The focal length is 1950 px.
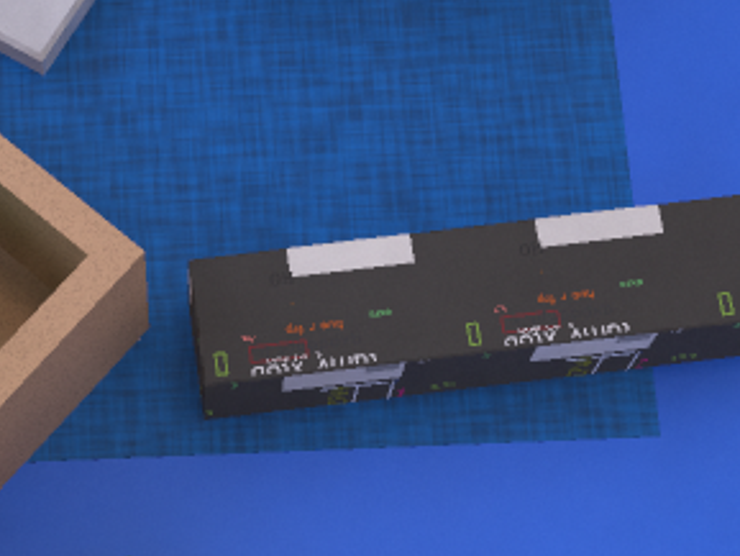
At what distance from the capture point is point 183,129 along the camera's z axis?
2.425 feet

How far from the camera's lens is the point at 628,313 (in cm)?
68.3

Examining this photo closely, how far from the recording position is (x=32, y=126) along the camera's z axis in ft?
2.410

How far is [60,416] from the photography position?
68.7cm
